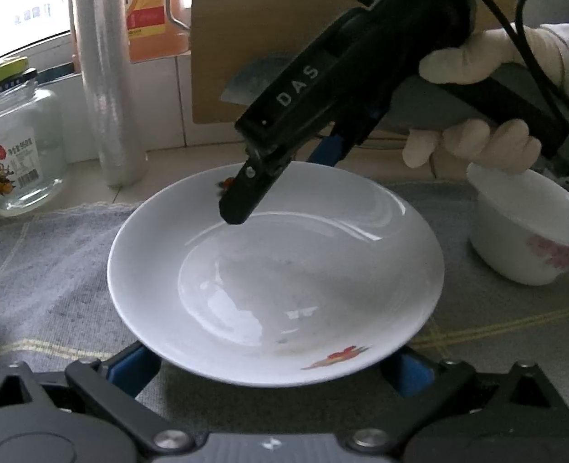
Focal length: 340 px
I'm checking: the white plate at 275,272 further than 430 millimetres from the camera?
Answer: Nope.
250 millimetres: is the point at 236,138 farther than that from the camera?
Answer: Yep.
Depth check: is the point at 283,275 in front of the point at 312,218 from the camera's point of view?
Answer: Yep.
What's the distance to the point at 310,400 from the camera position? No need to be exact.
Answer: It's 130 millimetres away.
Which would the camera see as farther away: the point at 118,50 or the point at 341,105?
Answer: My answer is the point at 118,50.
For the log: distance between the white plate at 275,272 and the point at 341,105? No need to be exact.
Answer: I get 92 millimetres.
Camera-to-point at 516,251 range? No need to be exact.
Answer: Around 168 millimetres.
